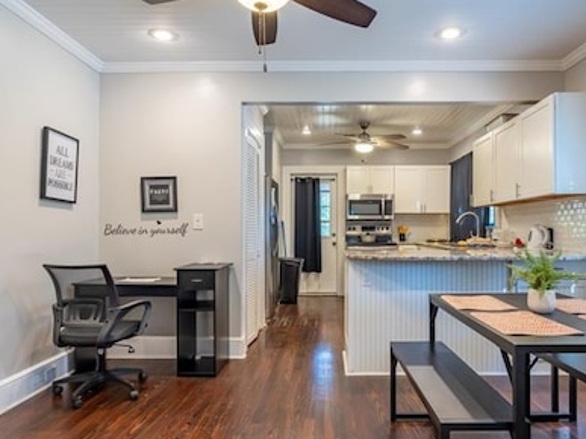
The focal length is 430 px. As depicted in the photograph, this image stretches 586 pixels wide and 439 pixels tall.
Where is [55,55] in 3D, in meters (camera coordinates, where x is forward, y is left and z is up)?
(3.43, 1.73, 1.20)

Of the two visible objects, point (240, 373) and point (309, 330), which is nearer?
point (240, 373)

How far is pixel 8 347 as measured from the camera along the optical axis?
2878 mm

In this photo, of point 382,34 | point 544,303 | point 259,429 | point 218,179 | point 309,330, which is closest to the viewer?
point 544,303

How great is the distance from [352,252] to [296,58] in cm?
171

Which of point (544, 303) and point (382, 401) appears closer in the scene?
point (544, 303)

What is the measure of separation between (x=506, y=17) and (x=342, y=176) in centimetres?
453

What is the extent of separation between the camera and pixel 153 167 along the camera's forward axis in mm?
3956

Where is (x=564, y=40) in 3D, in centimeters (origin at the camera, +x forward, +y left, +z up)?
(318, -211, 138)

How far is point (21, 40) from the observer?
3.09 meters

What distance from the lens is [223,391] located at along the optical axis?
305 cm

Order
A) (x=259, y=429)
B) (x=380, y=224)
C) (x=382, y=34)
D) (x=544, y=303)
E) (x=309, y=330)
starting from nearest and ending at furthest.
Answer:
(x=544, y=303) → (x=259, y=429) → (x=382, y=34) → (x=309, y=330) → (x=380, y=224)

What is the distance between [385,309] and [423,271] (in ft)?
1.37

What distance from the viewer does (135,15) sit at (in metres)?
3.09

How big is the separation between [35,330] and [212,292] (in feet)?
3.96

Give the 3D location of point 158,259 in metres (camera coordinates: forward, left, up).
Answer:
(3.92, 1.17, -0.37)

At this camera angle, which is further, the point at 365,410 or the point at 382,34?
the point at 382,34

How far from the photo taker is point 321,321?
5347mm

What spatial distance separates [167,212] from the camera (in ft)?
12.9

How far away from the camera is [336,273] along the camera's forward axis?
7.51 metres

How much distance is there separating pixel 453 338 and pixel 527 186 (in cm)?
147

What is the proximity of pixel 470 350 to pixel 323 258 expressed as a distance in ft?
14.5

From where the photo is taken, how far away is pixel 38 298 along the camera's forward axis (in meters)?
3.16
